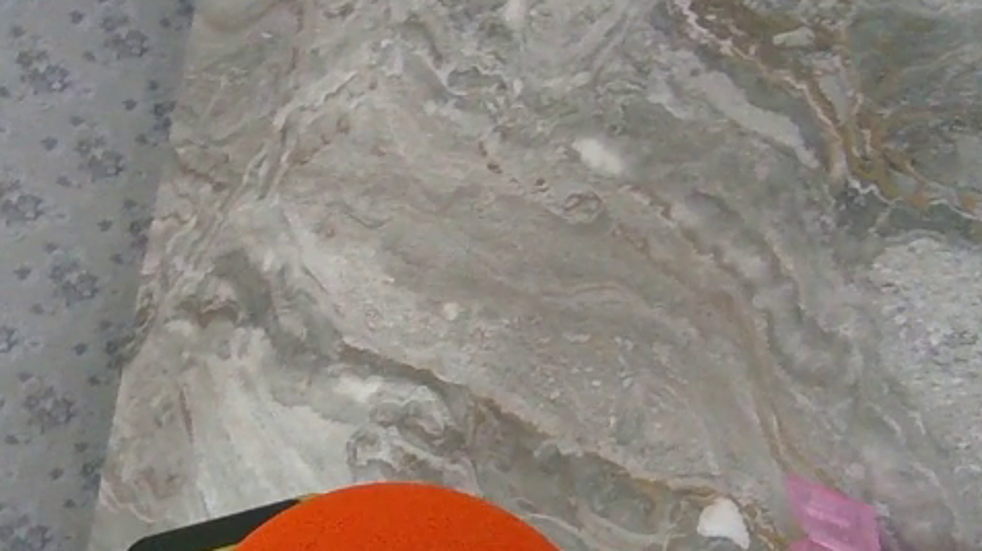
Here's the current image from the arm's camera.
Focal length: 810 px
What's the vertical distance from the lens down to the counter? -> 33.8 centimetres
